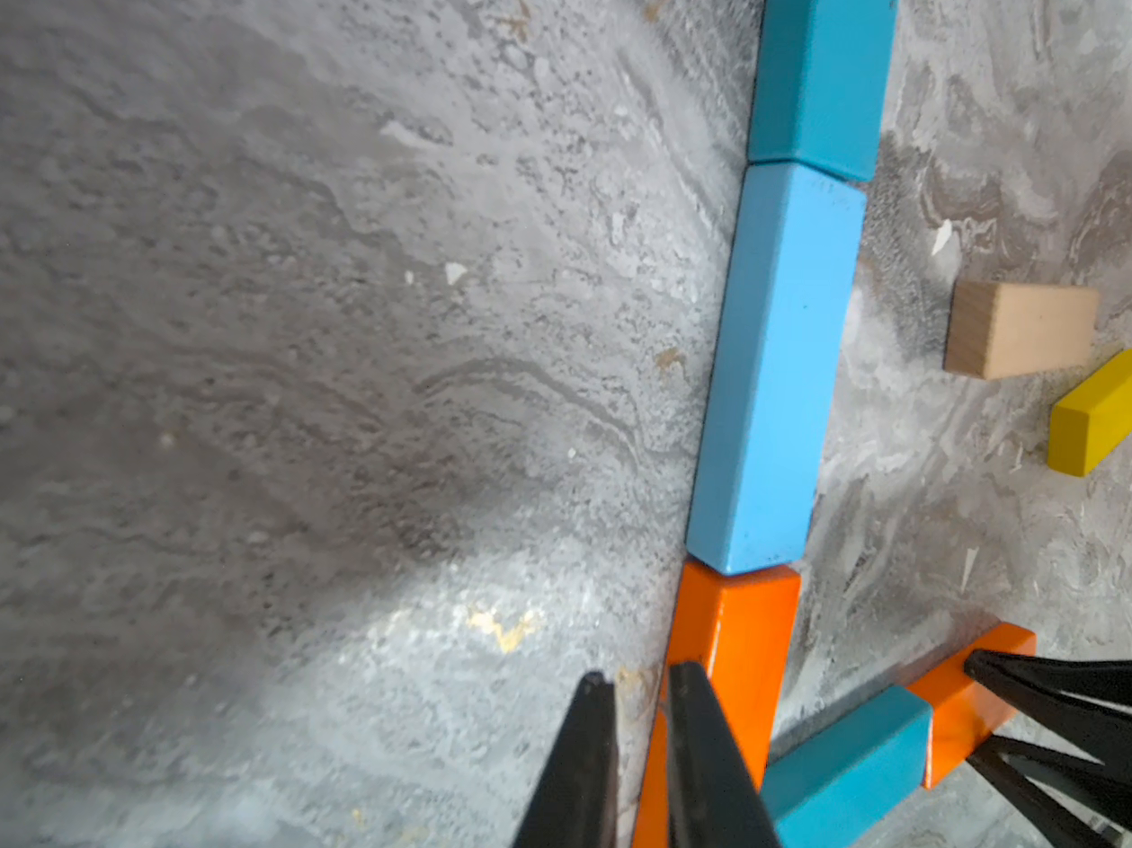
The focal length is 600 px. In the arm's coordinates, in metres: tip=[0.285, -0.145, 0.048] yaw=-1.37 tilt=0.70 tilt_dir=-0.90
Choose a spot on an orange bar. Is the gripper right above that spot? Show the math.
Orange bar: pixel (967, 711)
Going straight down, the gripper lands at: (539, 588)
Gap right in the picture ≈ 0.173 m
Gap up in the picture ≈ -0.105 m
Picture right, in the arm's axes = (cos(yaw), sin(yaw)) = (cos(-1.37), sin(-1.37)) = (0.199, -0.980)
Picture up, in the arm's axes = (-sin(yaw), cos(yaw)) = (0.980, 0.199)
Move = gap right × picture right + gap up × picture up = 0.173 × (0.199, -0.980) + (-0.105) × (0.980, 0.199) = (-0.068, -0.190) m
New position = tip + move = (0.285, -0.145) + (-0.068, -0.190) = (0.217, -0.335) m
Distance to move = √((-0.068)² + (-0.190)²) = 0.202 m
Lined up (within 0.02 m)? 0.202 ≥ 0.02, so no
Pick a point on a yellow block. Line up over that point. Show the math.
Yellow block: pixel (1104, 408)
Going straight down, the gripper lands at: (539, 588)
Gap right in the picture ≈ 0.268 m
Gap up in the picture ≈ -0.006 m, ignoring height (the point only appears above the landing spot because of the viewpoint)
Picture right, in the arm's axes = (cos(yaw), sin(yaw)) = (cos(-1.37), sin(-1.37)) = (0.199, -0.980)
Picture up, in the arm's axes = (-sin(yaw), cos(yaw)) = (0.980, 0.199)
Move = gap right × picture right + gap up × picture up = 0.268 × (0.199, -0.980) + (-0.006) × (0.980, 0.199) = (0.047, -0.264) m
New position = tip + move = (0.285, -0.145) + (0.047, -0.264) = (0.332, -0.409) m
Distance to move = √(0.047² + (-0.264)²) = 0.268 m
Lined up to begin with (within 0.02 m)? 0.268 ≥ 0.02, so no
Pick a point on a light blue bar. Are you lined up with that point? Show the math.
Light blue bar: pixel (798, 220)
Going straight down, the gripper lands at: (539, 588)
Gap right in the picture ≈ 0.055 m
Gap up in the picture ≈ 0.068 m
Picture right, in the arm's axes = (cos(yaw), sin(yaw)) = (cos(-1.37), sin(-1.37)) = (0.199, -0.980)
Picture up, in the arm's axes = (-sin(yaw), cos(yaw)) = (0.980, 0.199)
Move = gap right × picture right + gap up × picture up = 0.055 × (0.199, -0.980) + 0.068 × (0.980, 0.199) = (0.078, -0.040) m
New position = tip + move = (0.285, -0.145) + (0.078, -0.040) = (0.363, -0.185) m
Distance to move = √(0.078² + (-0.040)²) = 0.088 m
Lined up (within 0.02 m)? 0.088 ≥ 0.02, so no
